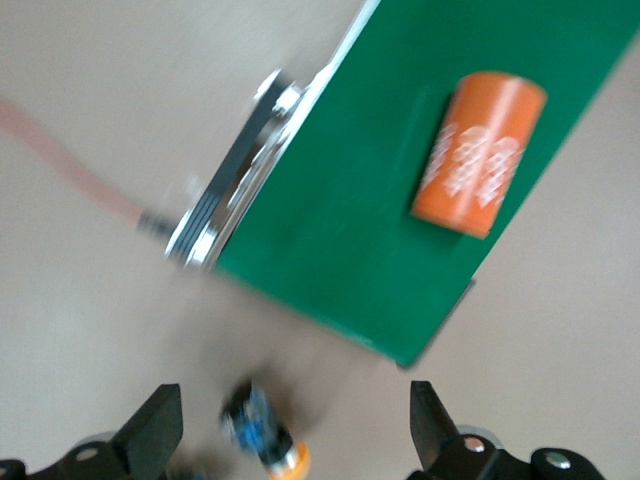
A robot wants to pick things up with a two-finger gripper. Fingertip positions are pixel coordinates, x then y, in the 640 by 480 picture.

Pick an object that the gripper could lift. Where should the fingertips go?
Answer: [[422, 138], [518, 175]]

